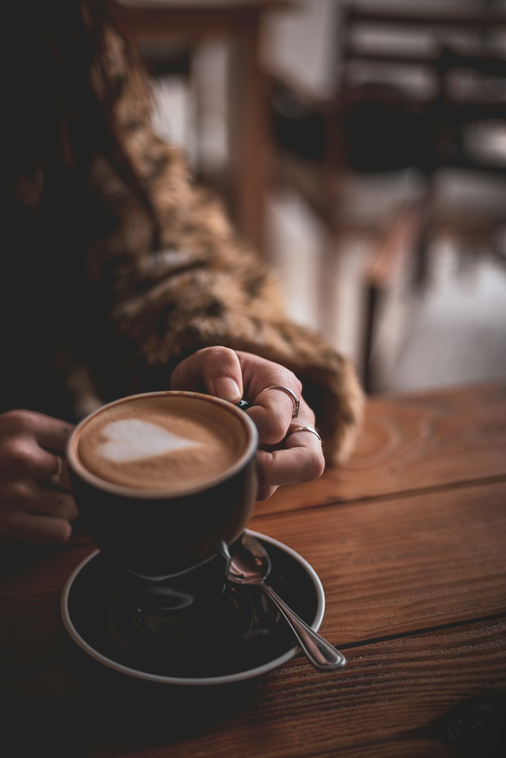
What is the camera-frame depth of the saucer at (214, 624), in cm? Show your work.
Edges: (62, 622), (324, 591)
Real span parallel to the image plane: about 16.9 cm
Span in the image = sqrt((324 - 62)^2 + (622 - 591)^2) = 264 px
Focal length: about 620 px
Depth = focal length * real span / span in the image = 620 * 16.9 / 264 = 39.7 cm
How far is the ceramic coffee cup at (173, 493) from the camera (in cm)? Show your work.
Edges: (70, 483), (256, 483)
Real span parallel to the image plane: about 10.9 cm
Span in the image = 256 - 70 = 186 px
Depth = focal length * real span / span in the image = 620 * 10.9 / 186 = 36.3 cm
